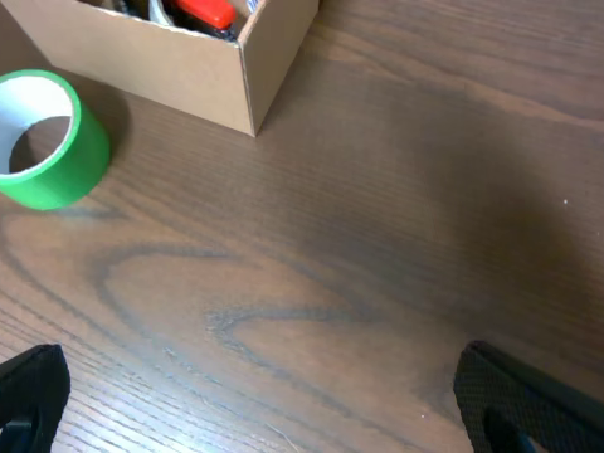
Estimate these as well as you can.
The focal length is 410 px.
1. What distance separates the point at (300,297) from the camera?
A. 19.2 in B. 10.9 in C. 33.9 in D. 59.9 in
B.
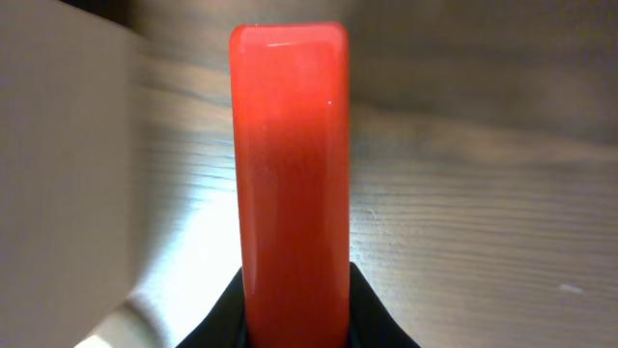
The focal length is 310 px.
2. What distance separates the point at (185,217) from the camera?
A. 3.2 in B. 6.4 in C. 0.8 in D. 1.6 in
B.
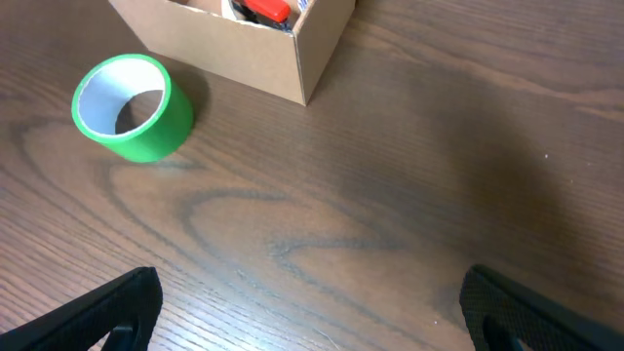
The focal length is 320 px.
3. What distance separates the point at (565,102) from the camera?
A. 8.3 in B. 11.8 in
B.
